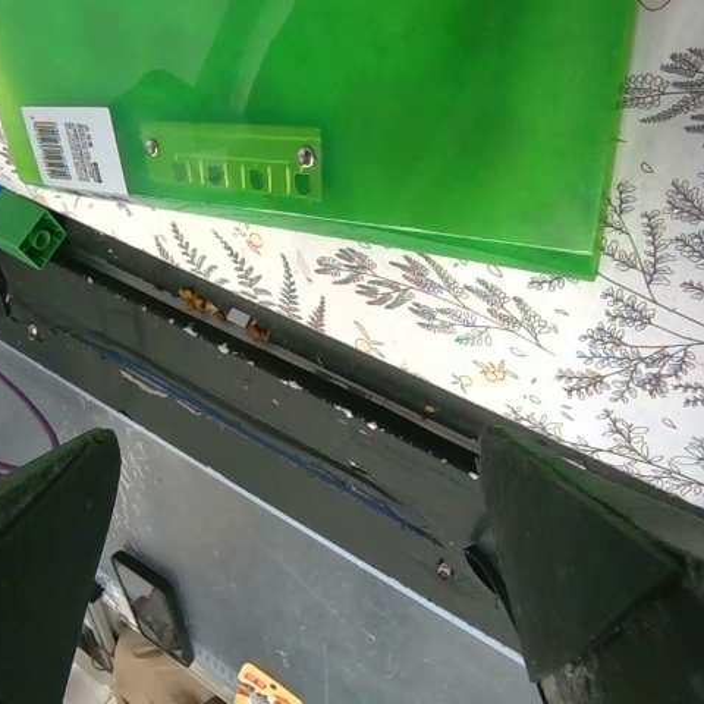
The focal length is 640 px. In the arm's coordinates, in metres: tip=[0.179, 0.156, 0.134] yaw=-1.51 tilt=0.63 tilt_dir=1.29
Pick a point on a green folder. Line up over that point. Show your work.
Green folder: at (396, 123)
Going straight down, the gripper lands at: (495, 230)
Error right in the picture ≈ -0.044 m
Error up in the picture ≈ 0.030 m
Picture right, in the arm's axes = (cos(yaw), sin(yaw)) = (cos(-1.51), sin(-1.51)) = (0.061, -0.998)
Picture up, in the arm's axes = (-sin(yaw), cos(yaw)) = (0.998, 0.061)
Move = error right × picture right + error up × picture up = -0.044 × (0.061, -0.998) + 0.030 × (0.998, 0.061) = (0.027, 0.046) m
Goal = tip + move = (0.179, 0.156) + (0.027, 0.046) = (0.206, 0.202) m
Distance to move = √(0.027² + 0.046²) = 0.053 m
Lined up to begin with (within 0.02 m)? 0.053 ≥ 0.02, so no
